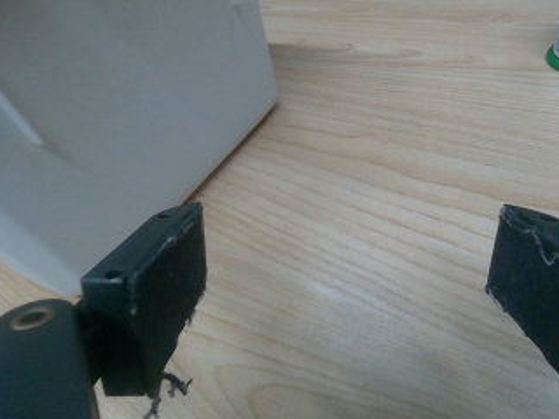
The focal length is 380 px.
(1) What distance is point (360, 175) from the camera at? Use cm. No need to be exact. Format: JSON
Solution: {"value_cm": 18}
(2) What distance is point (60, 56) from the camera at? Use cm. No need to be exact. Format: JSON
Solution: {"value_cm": 12}
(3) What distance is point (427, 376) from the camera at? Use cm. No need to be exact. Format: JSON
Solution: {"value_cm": 11}
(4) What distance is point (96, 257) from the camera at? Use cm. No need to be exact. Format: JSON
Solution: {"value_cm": 15}
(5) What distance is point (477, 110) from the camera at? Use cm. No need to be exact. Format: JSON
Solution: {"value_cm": 19}
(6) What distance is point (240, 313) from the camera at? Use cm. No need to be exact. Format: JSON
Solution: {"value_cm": 14}
